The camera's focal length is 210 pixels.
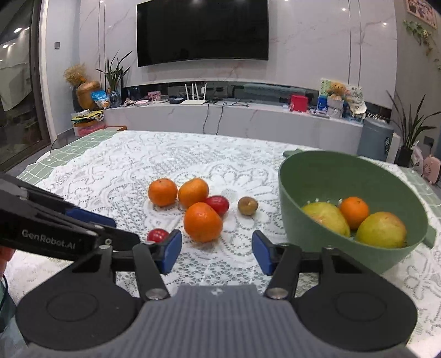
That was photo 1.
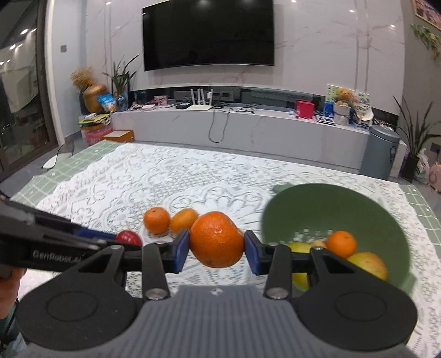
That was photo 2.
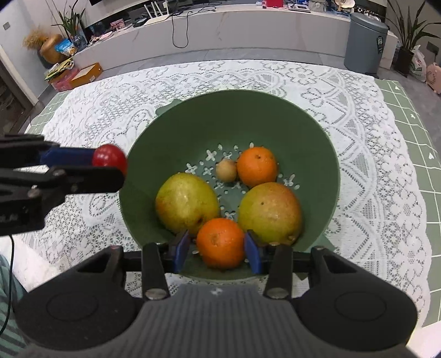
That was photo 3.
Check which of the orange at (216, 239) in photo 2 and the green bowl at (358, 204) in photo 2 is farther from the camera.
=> the green bowl
